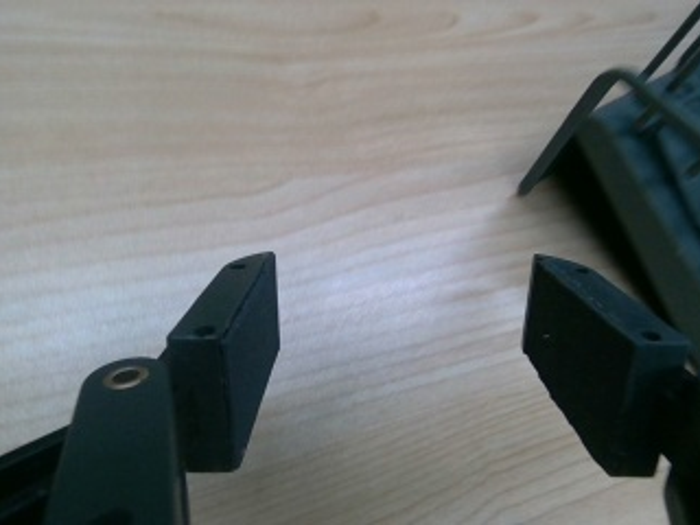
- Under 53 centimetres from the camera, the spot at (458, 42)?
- yes
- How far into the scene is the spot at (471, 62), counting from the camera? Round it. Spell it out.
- twenty-two centimetres
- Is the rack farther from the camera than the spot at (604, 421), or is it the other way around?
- the rack
